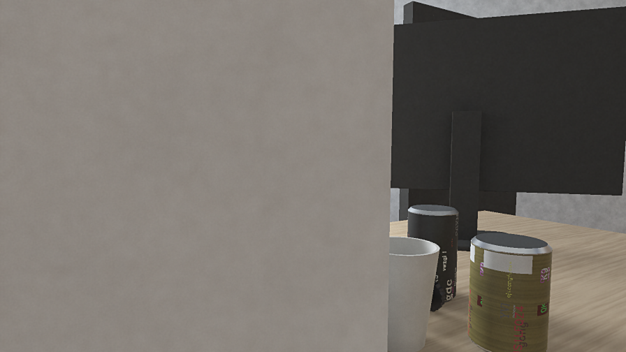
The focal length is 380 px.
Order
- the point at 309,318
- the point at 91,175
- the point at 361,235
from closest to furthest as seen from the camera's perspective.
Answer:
the point at 91,175 → the point at 309,318 → the point at 361,235

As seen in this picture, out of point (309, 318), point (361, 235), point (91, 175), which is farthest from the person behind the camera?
point (361, 235)

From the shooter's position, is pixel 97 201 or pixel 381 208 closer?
pixel 97 201

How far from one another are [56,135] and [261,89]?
0.352ft

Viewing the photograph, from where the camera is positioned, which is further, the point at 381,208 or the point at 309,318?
the point at 381,208

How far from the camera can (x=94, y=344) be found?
18.1cm

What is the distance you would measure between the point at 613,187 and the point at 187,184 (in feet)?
2.80

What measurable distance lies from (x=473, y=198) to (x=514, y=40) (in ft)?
1.09

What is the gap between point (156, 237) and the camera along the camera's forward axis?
0.20m

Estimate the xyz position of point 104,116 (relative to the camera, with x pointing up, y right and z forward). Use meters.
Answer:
(0.027, -0.097, 0.178)

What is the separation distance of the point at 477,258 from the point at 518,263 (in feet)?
0.13

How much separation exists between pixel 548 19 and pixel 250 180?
798 millimetres

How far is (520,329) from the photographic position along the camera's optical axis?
1.188 feet

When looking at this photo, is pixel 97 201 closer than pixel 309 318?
Yes

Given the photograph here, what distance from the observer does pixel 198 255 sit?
0.689 feet

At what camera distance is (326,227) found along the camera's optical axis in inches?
10.48

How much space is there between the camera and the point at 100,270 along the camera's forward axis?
18.1 centimetres

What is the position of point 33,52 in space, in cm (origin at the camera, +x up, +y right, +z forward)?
(5.2, -11.7, 16.0)

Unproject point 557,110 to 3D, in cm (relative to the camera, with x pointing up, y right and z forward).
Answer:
(13.1, 49.0, 76.7)

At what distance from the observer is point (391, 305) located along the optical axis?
37.4 cm

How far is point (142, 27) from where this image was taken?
18.5 centimetres

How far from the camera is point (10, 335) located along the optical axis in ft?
0.53

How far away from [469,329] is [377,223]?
20.1 centimetres
